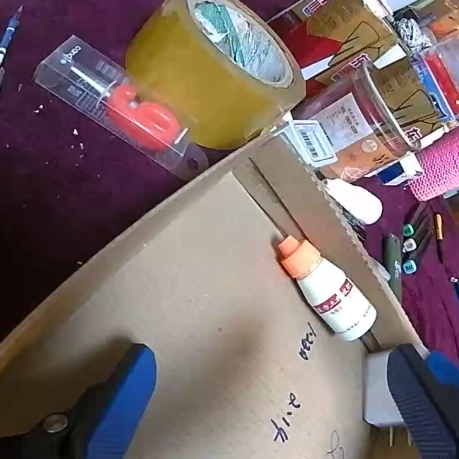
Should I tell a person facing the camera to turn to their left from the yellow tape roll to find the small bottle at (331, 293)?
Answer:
yes
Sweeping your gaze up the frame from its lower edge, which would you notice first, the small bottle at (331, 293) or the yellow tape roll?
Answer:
the small bottle
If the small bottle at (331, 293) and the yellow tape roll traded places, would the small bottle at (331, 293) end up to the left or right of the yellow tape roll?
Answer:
left
